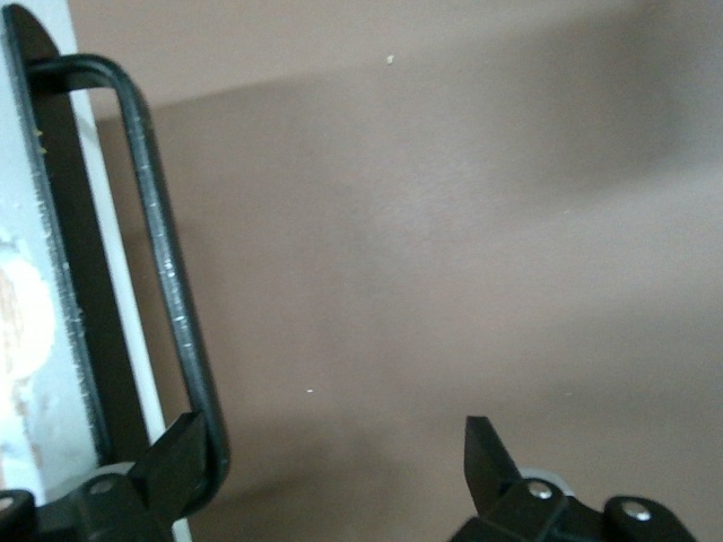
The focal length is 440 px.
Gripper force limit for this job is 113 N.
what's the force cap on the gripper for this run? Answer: The gripper force limit is 113 N.
How do I get my jaws over to the handle at (170, 294)? Need all three directions. No need to be exact. Don't use digits. Answer: Left by two inches, up by two inches, back by zero inches.
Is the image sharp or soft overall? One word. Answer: Soft
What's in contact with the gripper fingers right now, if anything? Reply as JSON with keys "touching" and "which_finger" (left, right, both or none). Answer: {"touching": "black bar handle", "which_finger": "left"}
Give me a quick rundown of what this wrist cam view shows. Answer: A black bar handle on a black backplate is mounted on a pale, light-coloured panel at the left. Two black gripper fingers with visible screws come in from the bottom edge, the left one up against the lower end of the handle. The rest of the view is a plain brownish-grey surface with a few small light specks and soft shadows.
